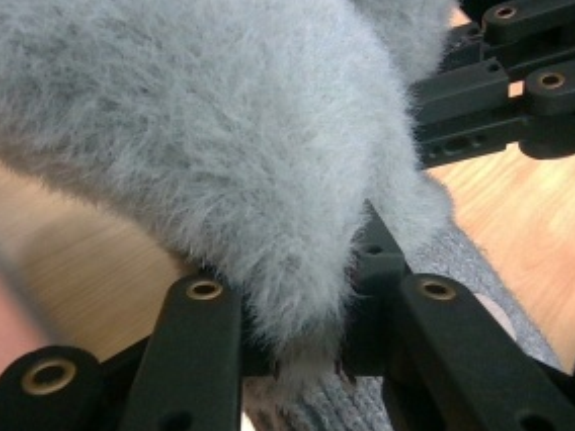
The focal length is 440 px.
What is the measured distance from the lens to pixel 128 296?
0.814ft

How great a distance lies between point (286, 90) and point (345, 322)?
4.5 centimetres

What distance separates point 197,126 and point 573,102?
0.099m

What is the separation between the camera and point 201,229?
78 millimetres

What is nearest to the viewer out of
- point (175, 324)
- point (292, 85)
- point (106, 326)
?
point (175, 324)

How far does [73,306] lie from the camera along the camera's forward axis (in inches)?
9.25

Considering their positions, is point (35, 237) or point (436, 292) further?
point (35, 237)

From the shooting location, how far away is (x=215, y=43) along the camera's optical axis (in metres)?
0.090

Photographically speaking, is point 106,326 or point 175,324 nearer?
point 175,324

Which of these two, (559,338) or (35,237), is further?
(559,338)

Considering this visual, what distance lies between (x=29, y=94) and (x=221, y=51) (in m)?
0.041

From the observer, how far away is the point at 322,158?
0.086 meters

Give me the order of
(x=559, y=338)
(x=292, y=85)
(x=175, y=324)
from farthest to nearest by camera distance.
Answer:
(x=559, y=338) → (x=292, y=85) → (x=175, y=324)

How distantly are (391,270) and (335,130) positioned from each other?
0.097ft

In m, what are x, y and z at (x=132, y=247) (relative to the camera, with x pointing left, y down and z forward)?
(0.094, 0.020, 0.259)

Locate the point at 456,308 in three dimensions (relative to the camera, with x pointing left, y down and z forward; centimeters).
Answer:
(-2.5, 1.4, 6.8)

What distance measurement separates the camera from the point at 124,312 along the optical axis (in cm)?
24.5

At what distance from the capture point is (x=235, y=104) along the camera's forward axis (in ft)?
0.255

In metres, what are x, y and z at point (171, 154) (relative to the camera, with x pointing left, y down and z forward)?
(0.021, -0.011, 0.076)

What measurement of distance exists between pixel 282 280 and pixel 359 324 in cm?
1.8

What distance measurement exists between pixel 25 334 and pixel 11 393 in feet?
0.661

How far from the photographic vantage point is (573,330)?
0.376m

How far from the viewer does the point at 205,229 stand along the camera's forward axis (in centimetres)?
7.8
